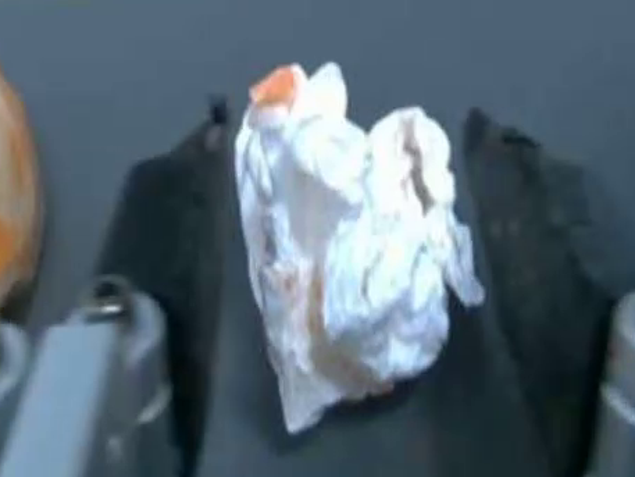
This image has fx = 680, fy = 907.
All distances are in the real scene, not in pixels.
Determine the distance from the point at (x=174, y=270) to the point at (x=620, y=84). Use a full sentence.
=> The point at (x=174, y=270) and the point at (x=620, y=84) sit about 0.126 m from each other.
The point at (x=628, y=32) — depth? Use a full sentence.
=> The distance between the lens and the point at (x=628, y=32) is 0.181 m.
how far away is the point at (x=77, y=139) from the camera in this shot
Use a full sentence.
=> The estimated depth of the point at (x=77, y=139) from the camera is 0.183 m.
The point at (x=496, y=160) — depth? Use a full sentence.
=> The photo places the point at (x=496, y=160) at a depth of 0.117 m.
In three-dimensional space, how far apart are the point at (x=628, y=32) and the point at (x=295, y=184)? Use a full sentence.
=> The distance from the point at (x=628, y=32) to the point at (x=295, y=184) is 0.115 m.
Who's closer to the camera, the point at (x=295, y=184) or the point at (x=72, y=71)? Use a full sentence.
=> Of the point at (x=295, y=184) and the point at (x=72, y=71), nearest the camera position is the point at (x=295, y=184).
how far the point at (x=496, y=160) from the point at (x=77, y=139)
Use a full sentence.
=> Going straight from the point at (x=496, y=160) to the point at (x=77, y=139) covers 0.118 m.
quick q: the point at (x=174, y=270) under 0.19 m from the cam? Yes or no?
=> yes
